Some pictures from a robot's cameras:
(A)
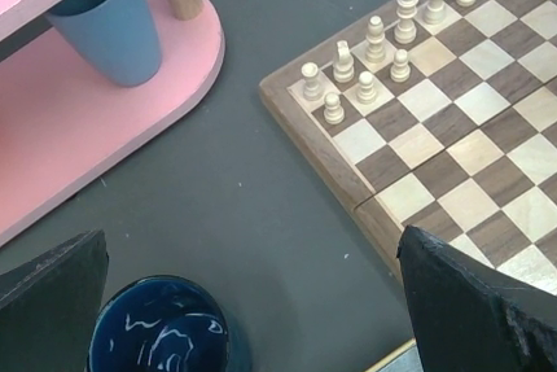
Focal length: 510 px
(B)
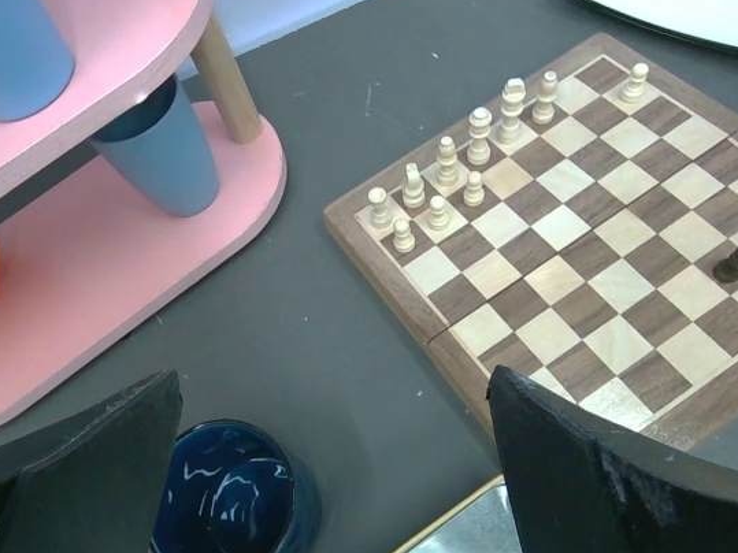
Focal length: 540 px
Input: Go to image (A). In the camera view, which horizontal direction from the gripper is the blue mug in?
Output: left
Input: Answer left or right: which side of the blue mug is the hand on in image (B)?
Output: right
